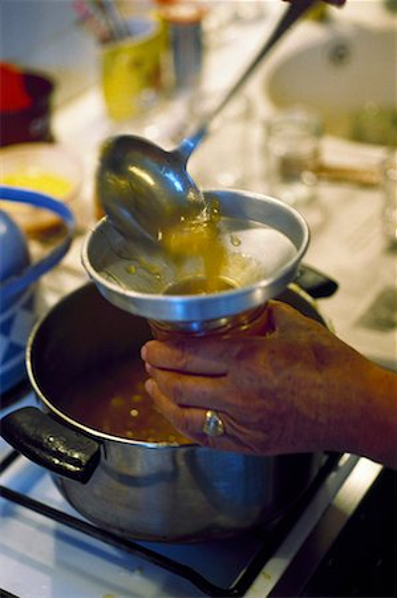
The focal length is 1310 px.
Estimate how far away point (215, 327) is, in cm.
81.5
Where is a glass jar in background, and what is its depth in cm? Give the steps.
Location: (292, 156)
Endpoints: (292, 205), (294, 109)
Size in pixels = √((294 - 292)² + (205 - 109)²) = 96 px
Physical size ≈ 10.1 cm
Depth = focal length · physical size / size in pixels = 1310 · 10.1 / 96 = 137.8 cm
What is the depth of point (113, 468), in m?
0.87
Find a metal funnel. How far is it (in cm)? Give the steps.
Location: (247, 262)
Endpoints: (96, 283), (308, 238)
Size in pixels = √((308 - 96)² + (283 - 238)²) = 217 px
Physical size ≈ 14.1 cm
Depth = focal length · physical size / size in pixels = 1310 · 14.1 / 217 = 85.1 cm
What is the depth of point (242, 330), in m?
0.83
